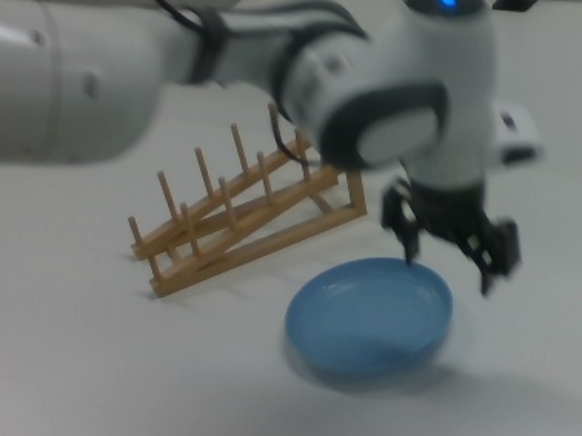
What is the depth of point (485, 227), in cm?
89.5
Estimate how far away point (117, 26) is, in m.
0.620
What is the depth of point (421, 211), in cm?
88.2
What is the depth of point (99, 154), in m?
0.618
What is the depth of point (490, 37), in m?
0.757
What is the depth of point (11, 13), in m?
0.575
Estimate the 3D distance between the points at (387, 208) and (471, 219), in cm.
10.5
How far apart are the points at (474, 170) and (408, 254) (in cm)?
18.6
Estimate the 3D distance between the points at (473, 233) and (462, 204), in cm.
4.9
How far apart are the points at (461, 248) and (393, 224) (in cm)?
8.7
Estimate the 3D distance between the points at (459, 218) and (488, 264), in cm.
8.0
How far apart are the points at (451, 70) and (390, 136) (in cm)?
7.3
